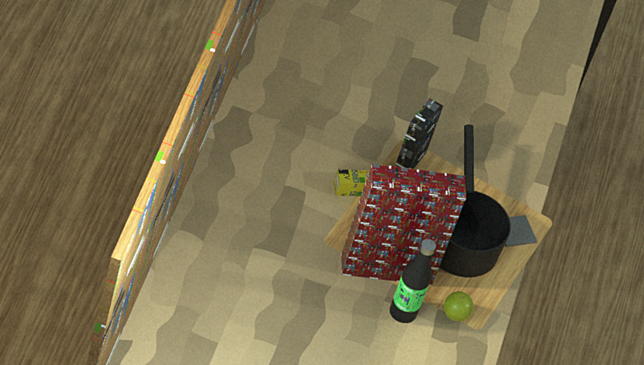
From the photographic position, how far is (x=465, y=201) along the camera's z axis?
553.7cm

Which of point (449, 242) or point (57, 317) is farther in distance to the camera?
point (57, 317)

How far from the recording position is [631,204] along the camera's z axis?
7.013 metres

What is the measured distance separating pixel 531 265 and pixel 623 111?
68.1 centimetres

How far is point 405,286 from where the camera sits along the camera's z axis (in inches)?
207.83

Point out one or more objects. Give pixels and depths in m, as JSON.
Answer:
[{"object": "bottle", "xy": [413, 284], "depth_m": 5.263}, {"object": "box", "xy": [419, 134], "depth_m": 5.523}]

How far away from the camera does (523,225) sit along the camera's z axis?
5.599 m

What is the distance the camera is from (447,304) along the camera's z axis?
536.3 cm

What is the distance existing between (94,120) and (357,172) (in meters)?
1.443

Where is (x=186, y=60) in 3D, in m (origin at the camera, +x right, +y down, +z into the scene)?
(-0.375, -0.337, 7.013)

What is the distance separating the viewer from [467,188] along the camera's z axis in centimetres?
551.6

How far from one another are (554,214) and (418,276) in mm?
1737

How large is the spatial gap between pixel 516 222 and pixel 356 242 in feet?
1.474

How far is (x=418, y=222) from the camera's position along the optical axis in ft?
17.313

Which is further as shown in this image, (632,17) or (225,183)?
(632,17)

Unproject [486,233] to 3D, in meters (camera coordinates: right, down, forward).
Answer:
(0.361, 0.111, 5.565)

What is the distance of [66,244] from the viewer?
256.53 inches

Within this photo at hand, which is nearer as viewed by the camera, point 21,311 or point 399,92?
point 399,92
